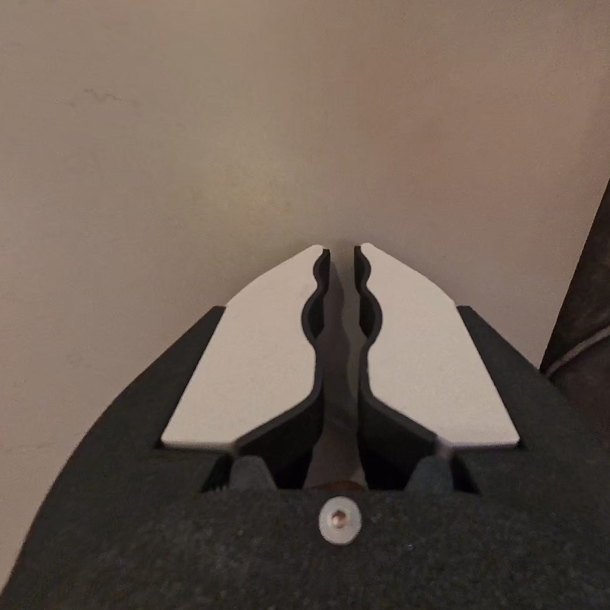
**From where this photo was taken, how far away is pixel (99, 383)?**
That's 15.2 centimeters.

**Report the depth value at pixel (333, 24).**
15.5 centimeters from the camera.

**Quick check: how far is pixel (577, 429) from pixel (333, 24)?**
They're about 18.6 centimeters apart.

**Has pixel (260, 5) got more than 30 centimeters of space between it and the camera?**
no

